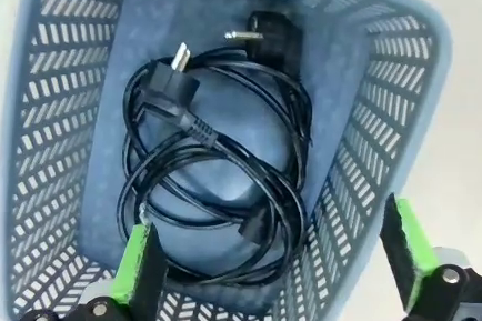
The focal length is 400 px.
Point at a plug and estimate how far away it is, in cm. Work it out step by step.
Location: (273, 39)
Edges: (259, 62), (278, 14)
Span in pixels = √((278 - 259)² + (62 - 14)²) = 52 px
Actual span ≈ 3.7 cm
Distance = focal length × actual span / span in pixels = 400 × 3.7 / 52 = 28.5 cm
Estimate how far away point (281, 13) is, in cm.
27.4
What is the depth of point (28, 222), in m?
0.275
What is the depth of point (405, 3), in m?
0.170
